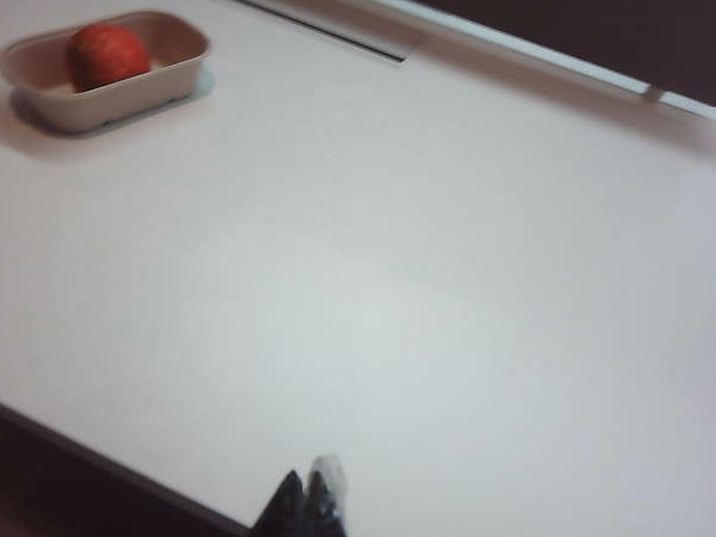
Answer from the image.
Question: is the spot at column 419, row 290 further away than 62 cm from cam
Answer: no

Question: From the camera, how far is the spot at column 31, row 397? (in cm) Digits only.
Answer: 33.3

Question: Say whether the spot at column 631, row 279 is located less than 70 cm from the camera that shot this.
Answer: yes

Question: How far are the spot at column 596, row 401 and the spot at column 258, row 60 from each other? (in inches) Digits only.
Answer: 20.0

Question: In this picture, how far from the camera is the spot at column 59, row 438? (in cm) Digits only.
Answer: 32.1

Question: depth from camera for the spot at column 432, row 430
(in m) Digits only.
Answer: 0.362

